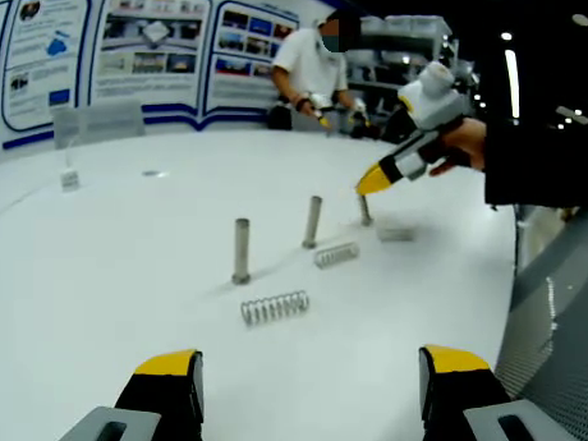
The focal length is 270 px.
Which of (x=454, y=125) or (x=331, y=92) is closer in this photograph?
(x=454, y=125)

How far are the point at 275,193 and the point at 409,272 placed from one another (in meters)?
0.262

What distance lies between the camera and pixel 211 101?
2205 millimetres

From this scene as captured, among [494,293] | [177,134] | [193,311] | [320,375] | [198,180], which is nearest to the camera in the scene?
[320,375]

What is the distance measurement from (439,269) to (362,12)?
3.981 metres

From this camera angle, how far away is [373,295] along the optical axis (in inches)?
9.30

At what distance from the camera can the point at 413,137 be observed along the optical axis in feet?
1.110

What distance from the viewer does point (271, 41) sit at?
2.297 m

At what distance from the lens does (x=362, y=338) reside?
0.616 ft

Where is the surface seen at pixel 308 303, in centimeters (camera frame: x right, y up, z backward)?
(1.2, -7.0, -22.0)

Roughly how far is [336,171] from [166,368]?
0.624 m

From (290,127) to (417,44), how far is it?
1.746 m

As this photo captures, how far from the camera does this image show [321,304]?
0.720 feet

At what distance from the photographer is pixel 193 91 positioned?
2.043m

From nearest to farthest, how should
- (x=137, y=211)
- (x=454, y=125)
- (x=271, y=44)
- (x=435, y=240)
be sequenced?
(x=454, y=125) → (x=137, y=211) → (x=435, y=240) → (x=271, y=44)

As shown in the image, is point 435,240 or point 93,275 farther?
point 435,240

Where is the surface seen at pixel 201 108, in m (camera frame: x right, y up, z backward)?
(-0.827, 0.995, -2.162)

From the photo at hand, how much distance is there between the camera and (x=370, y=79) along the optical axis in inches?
89.47

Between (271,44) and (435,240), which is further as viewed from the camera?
(271,44)

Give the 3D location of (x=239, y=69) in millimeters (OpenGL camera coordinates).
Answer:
(-521, 1414, -2234)

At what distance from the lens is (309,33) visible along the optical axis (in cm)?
136.3

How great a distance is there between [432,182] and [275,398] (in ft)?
2.595

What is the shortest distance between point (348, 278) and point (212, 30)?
247.6 cm
